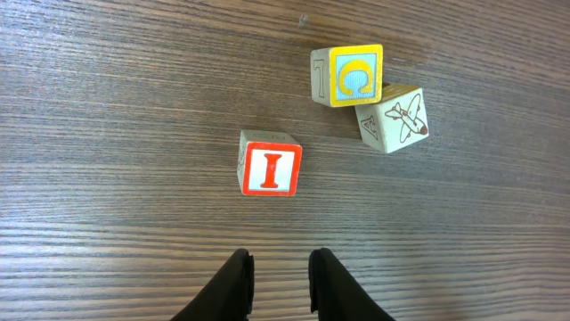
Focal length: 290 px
Operator: Checking: how far is the yellow cube at (350,76) from my camera right now? Tell me briefly.
Robot: The depth is 0.148 metres.
Operator: From the camera, how far is point (84,129)? Tell me briefly.
Robot: Maybe 0.153 metres.
Operator: Which has the lower depth value, point (309,193) or point (349,283)? Tell me briefly.
Robot: Point (349,283) is closest.
Operator: Would you say point (289,52) sits under 0.4 metres away from the camera?
Robot: yes
Operator: Where along the depth axis is point (413,106), counting from the camera? Tell me briefly.
Robot: Depth: 0.160 metres.
Operator: Compute the depth of point (433,96) in camera coordinates. Tell me briefly.
Robot: It's 0.197 metres away.
Operator: Point (413,93) — depth? Tell me briefly.
Robot: Somewhere near 0.158 metres.
